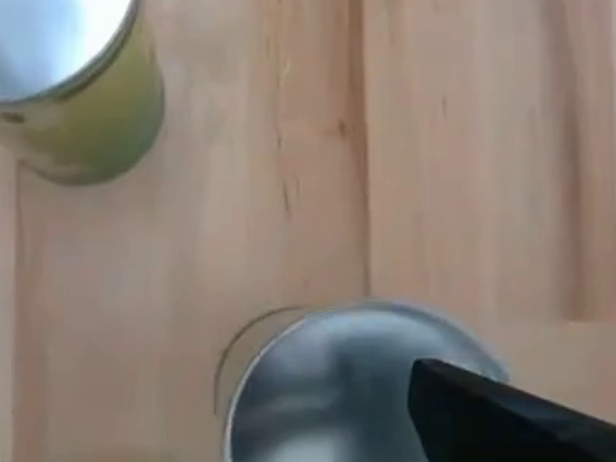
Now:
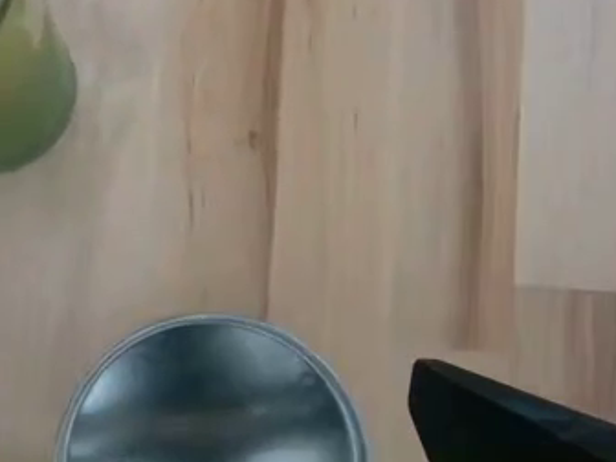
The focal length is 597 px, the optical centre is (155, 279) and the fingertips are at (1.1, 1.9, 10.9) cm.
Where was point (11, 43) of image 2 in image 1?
[127, 64]
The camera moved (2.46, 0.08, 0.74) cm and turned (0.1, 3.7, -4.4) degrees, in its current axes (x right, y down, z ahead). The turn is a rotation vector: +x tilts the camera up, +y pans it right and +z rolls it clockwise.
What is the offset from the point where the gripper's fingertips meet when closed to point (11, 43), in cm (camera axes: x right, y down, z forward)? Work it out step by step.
Match in image 1: (127, 64)
Lens distortion: small
With the camera's turn undone = (127, 64) rotated by (-0.1, -3.7, 4.4) degrees = (105, 61)
Parallax in x = 105 - 11 = 94 px
Pixels from centre = 105 - 155 = -50 px
Depth = (focal length · move right - pixels from centre · move ahead) / parallax = (597 · 2.46 - (-50) · 0.74) / 94 = (1468.62 - (-37)) / 94 = 1505.62 / 94 = 16.0 cm
Right of the camera = (x - centre x) · depth / focal length = (11 - 155) · 16.0 / 597 = -3.9 cm
Down from the camera = (y - centre y) · depth / focal length = (43 - 279) · 16.0 / 597 = -6.3 cm
Offset = (right, down, depth) - fingertips = (-3.9, -6.3, 16.0) - (1.1, 1.9, 10.9) = (-5.0, -8.2, 5.1) cm
If I closed now, would that point be between the fingertips? no
